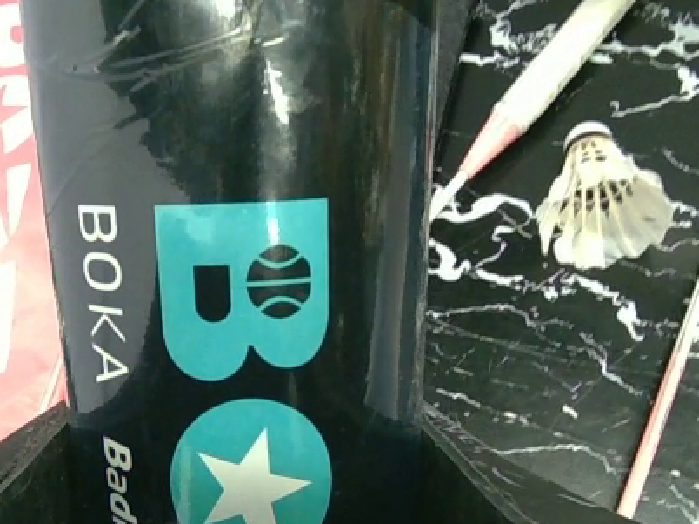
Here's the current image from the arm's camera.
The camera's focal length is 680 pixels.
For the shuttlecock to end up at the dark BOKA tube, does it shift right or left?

Left

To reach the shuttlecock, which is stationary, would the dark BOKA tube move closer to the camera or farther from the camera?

Farther

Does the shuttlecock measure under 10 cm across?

Yes

